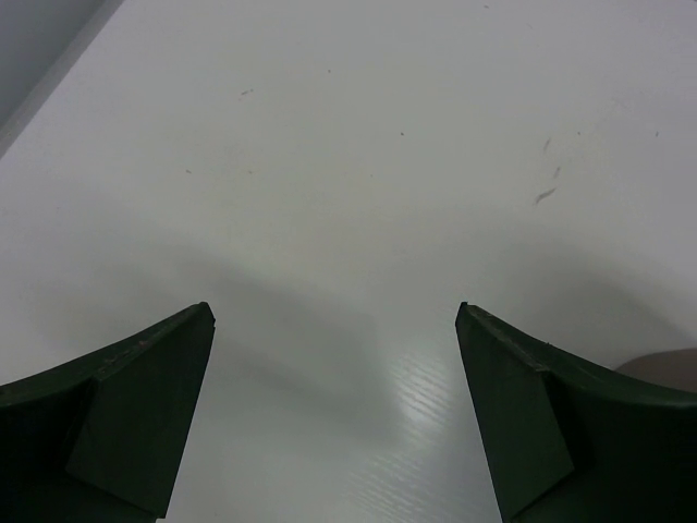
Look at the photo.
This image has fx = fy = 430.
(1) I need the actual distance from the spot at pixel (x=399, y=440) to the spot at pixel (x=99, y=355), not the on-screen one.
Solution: ~0.201 m
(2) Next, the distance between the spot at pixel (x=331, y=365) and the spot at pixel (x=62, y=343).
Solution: ~0.169 m
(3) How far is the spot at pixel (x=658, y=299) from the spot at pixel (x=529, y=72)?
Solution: ~0.187 m
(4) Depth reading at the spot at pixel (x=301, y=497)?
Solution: ~0.248 m
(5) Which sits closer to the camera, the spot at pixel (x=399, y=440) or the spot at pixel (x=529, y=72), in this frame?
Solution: the spot at pixel (x=399, y=440)
